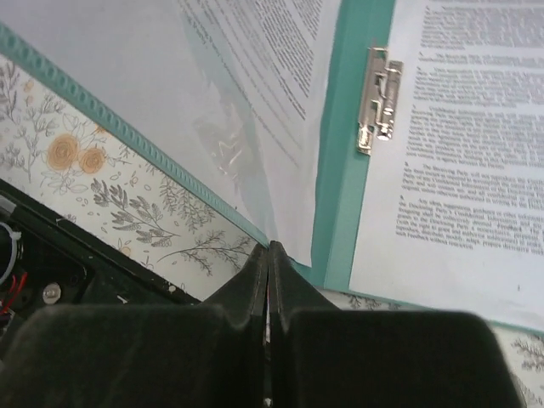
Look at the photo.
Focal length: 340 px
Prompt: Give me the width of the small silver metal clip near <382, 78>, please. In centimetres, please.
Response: 2.8 centimetres

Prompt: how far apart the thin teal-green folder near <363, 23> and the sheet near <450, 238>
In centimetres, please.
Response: 19.1 centimetres

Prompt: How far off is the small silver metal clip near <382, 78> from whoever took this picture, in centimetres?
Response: 26.4 centimetres

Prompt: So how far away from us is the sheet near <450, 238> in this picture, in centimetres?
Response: 23.1 centimetres

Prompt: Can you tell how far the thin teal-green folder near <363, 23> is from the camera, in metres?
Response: 0.282 metres

